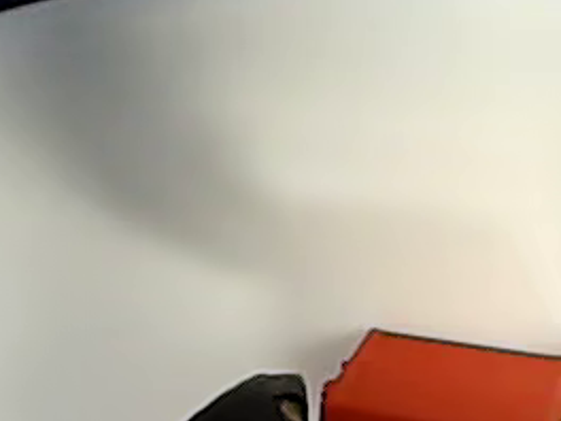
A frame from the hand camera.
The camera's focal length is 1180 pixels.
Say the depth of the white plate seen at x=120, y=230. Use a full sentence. From the lens, the white plate seen at x=120, y=230 is about 12.7 cm away.
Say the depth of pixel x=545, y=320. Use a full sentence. From the lens, pixel x=545, y=320 is about 12.1 cm away.
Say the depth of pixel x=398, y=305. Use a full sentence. From the lens, pixel x=398, y=305 is about 12.5 cm away.
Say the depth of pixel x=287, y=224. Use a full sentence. From the lens, pixel x=287, y=224 is about 12.4 cm away.
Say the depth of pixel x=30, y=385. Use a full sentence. From the lens, pixel x=30, y=385 is about 13.3 cm away.
